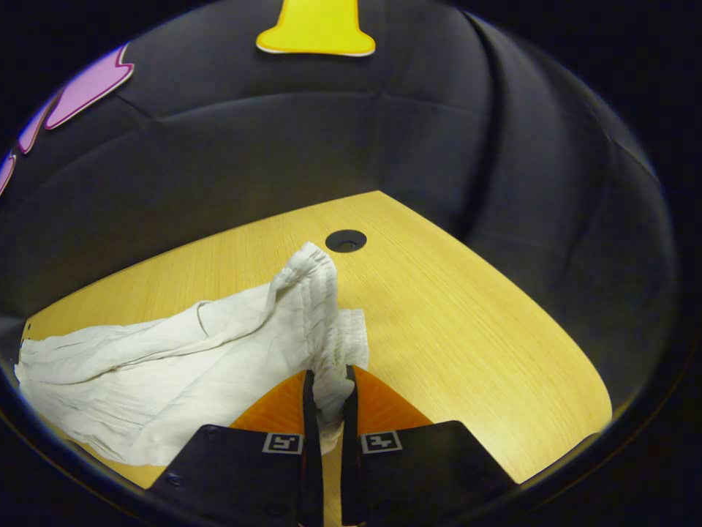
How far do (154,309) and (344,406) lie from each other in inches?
10.71

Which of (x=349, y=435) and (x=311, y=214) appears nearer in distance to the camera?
(x=349, y=435)

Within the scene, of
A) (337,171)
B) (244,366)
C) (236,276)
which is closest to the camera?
(244,366)

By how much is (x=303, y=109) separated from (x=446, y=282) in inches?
11.63

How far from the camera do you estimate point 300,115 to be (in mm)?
243

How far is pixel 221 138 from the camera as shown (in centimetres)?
21.8

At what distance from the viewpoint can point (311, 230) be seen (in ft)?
1.108

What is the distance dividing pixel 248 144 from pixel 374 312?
27.5cm

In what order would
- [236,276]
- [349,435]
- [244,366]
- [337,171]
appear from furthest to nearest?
[337,171] → [236,276] → [244,366] → [349,435]

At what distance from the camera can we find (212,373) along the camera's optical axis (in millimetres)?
140

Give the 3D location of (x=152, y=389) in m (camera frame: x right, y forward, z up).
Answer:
(-0.168, 0.119, -0.125)

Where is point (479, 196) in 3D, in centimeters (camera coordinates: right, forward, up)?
(27.0, 41.8, 15.6)

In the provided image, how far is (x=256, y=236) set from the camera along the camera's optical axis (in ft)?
1.105

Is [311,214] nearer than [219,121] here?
No

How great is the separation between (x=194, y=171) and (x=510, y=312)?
42.1 centimetres

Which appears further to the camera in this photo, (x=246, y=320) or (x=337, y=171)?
(x=337, y=171)

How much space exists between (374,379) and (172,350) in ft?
0.585

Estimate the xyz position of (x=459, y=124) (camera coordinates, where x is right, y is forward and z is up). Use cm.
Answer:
(20.7, 32.2, 28.2)

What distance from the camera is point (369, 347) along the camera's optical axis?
0.182 m

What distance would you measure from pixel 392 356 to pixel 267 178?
30.7 cm

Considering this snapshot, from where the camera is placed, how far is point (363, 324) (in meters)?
0.184

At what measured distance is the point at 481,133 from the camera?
0.342m

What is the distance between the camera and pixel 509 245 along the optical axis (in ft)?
1.301
